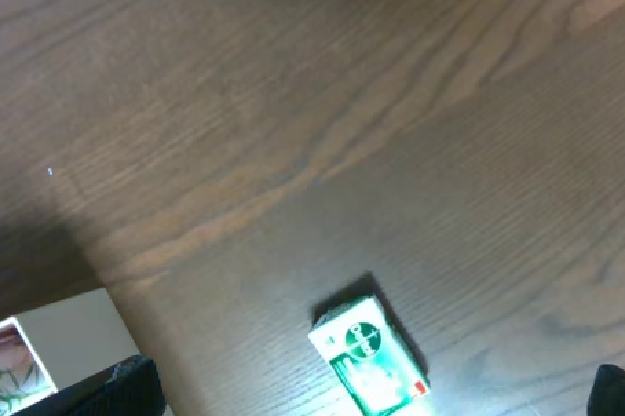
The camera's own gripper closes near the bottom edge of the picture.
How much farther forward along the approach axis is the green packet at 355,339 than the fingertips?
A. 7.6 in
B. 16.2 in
A.
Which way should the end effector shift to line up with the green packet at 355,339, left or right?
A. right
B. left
B.
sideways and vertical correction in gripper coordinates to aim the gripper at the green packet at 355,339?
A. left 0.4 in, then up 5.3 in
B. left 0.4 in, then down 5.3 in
B.
